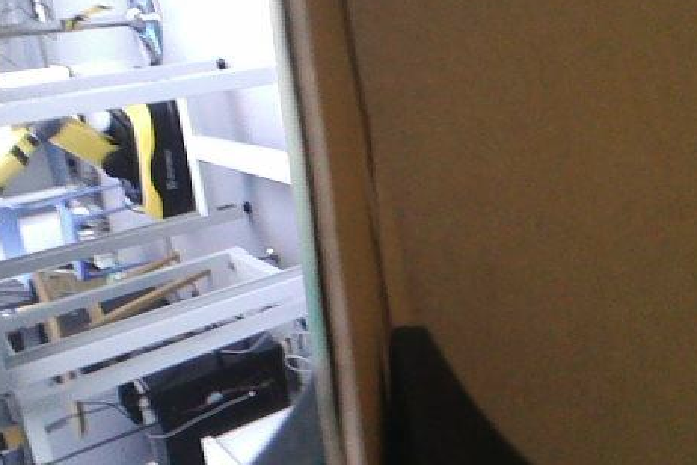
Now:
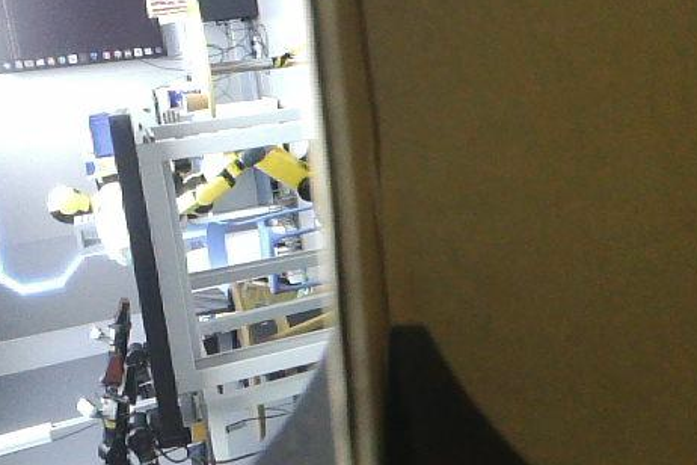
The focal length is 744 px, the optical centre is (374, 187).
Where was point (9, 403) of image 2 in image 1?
out of view
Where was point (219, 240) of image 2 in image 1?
[11, 227]
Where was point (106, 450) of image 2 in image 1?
out of view
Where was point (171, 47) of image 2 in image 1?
out of view
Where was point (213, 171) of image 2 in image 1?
[0, 148]
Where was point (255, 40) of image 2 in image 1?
[36, 0]
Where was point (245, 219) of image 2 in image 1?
[41, 202]
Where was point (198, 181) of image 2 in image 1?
out of view
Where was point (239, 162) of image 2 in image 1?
[30, 137]
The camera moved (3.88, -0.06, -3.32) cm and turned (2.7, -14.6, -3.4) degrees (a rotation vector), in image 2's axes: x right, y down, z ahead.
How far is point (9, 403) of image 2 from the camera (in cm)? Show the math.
Match in image 1: out of view, so can't triangulate
Depth by eye ≈ 443.4 cm
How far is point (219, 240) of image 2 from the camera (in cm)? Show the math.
Match in image 1: (11, 227)
Lens distortion: small
Corrected for the turn = (11, 227) rotated by (-2.7, 14.6, 3.4) degrees = (221, 243)
Shift in y = 243 − 240 = 3 px, too small to triangulate
Depth by eye ≈ 412.5 cm
